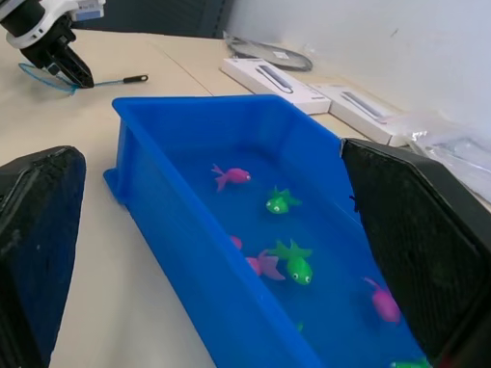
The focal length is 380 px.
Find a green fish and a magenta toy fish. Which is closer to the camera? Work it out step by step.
Green fish: pixel (298, 269), depth ≈ 27.9 cm
Magenta toy fish: pixel (236, 175), depth ≈ 37.4 cm
Compare the depths: 27.9 < 37.4
Answer: green fish
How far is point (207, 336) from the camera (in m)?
0.230
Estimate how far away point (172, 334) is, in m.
0.236
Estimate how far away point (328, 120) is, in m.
0.648
